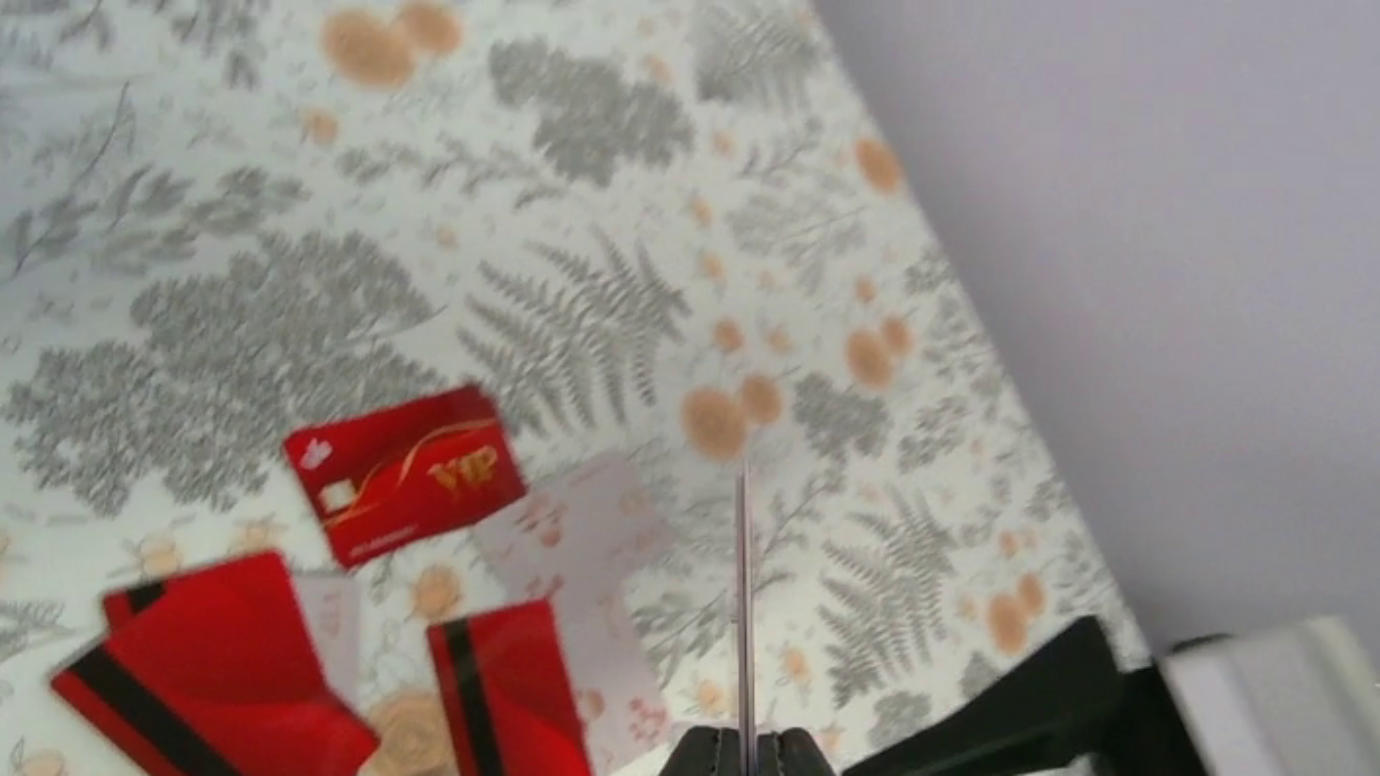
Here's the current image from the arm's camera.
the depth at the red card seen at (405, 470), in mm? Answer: From where the picture was taken, the red card seen at (405, 470) is about 337 mm away.
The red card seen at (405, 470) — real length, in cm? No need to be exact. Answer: The estimated length of the red card seen at (405, 470) is 8 cm.
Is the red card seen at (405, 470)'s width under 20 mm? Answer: No
